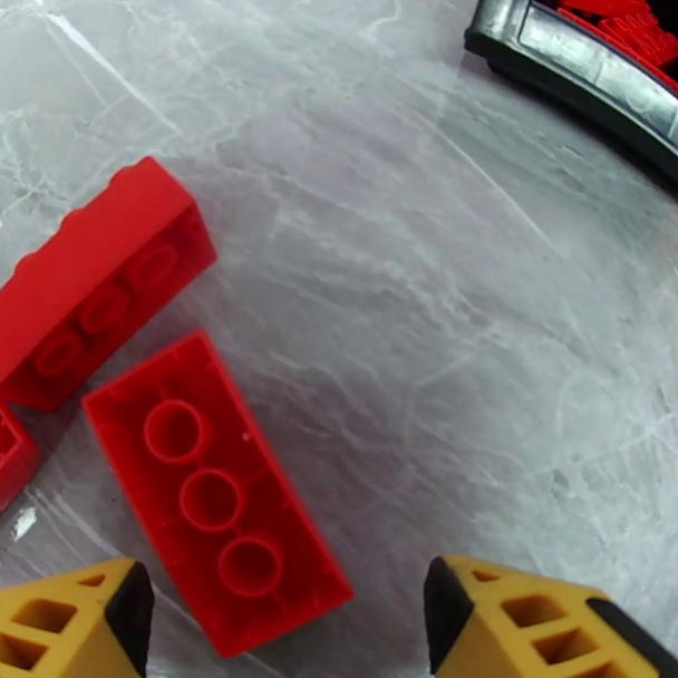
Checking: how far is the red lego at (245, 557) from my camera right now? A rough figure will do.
3 inches
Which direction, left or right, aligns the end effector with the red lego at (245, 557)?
left
